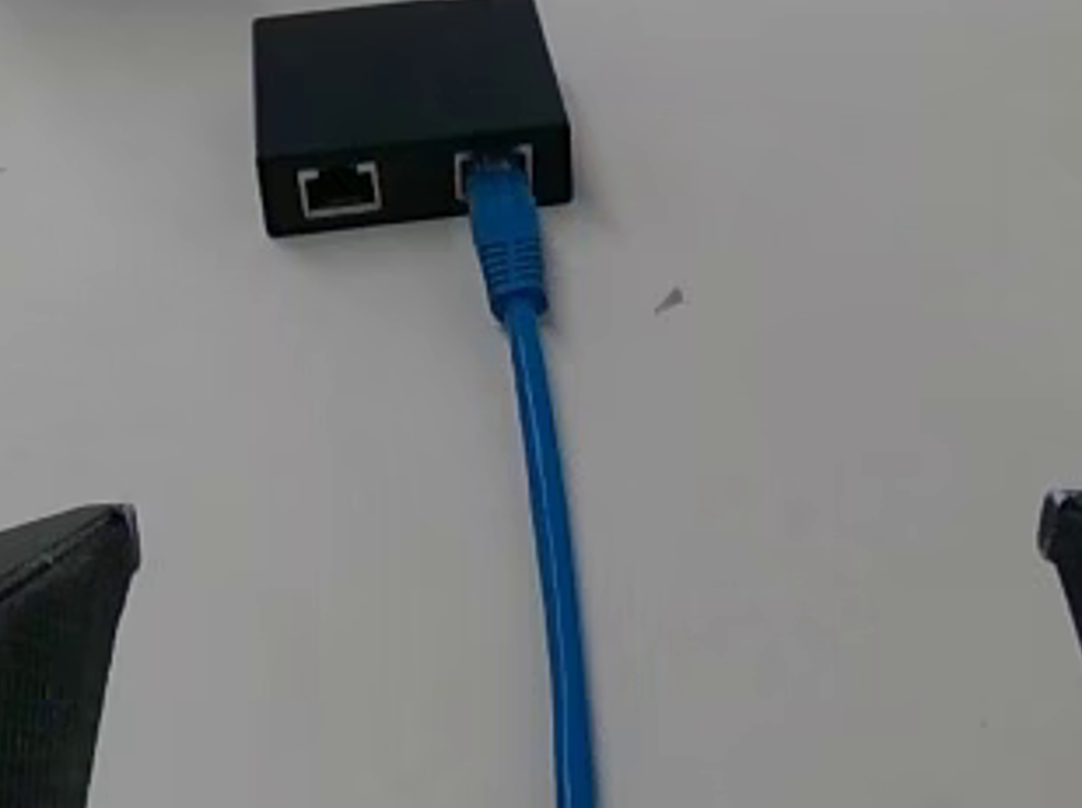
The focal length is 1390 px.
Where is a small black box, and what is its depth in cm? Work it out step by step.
Location: (376, 96)
Edges: (256, 129), (558, 93)
Span in the image = √((558 - 256)² + (129 - 93)²) = 304 px
Actual span ≈ 5.3 cm
Distance from the camera = focal length · actual span / span in the image = 1390 · 5.3 / 304 = 24.2 cm
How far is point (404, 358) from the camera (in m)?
0.230
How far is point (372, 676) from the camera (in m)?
0.185
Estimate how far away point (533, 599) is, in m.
0.193
